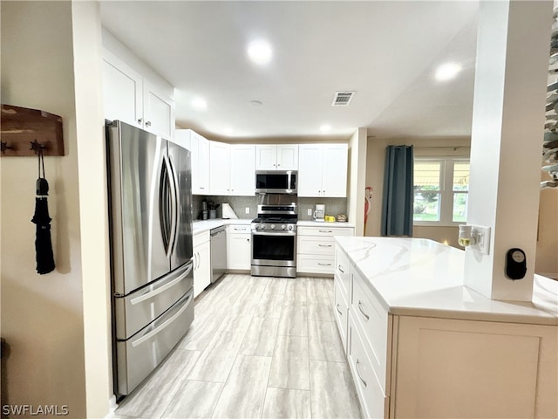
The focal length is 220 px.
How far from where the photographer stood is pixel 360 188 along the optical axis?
3445mm

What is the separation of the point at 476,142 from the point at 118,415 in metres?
2.45

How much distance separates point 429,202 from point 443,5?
13.4ft

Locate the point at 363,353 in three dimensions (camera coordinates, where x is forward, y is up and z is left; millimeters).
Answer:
(1234, -821, -481)

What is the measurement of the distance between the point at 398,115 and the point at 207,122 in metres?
2.76

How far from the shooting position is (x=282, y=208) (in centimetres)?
409

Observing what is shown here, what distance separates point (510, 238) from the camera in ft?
2.81

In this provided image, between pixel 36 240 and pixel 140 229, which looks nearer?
pixel 36 240

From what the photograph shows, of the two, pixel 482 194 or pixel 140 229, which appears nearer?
pixel 482 194

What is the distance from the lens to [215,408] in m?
1.35

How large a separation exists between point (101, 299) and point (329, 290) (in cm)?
266

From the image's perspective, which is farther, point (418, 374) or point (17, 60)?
point (17, 60)

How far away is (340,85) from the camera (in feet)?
6.77

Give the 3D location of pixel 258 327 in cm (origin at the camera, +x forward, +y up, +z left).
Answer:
(220, -120, 21)

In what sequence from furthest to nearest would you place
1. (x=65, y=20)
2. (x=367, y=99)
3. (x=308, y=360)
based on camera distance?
(x=367, y=99)
(x=308, y=360)
(x=65, y=20)

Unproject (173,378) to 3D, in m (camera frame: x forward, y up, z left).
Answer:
(1.58, -1.23, 0.77)

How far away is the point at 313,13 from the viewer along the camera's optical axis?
1252mm

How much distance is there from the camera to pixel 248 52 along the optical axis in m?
1.60

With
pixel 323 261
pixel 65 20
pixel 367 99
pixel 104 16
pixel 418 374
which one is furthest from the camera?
pixel 323 261

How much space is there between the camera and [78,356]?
1.15 metres

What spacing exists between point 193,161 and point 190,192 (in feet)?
4.36

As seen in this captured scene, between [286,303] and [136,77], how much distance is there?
272 centimetres

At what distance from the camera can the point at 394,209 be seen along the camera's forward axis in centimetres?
432
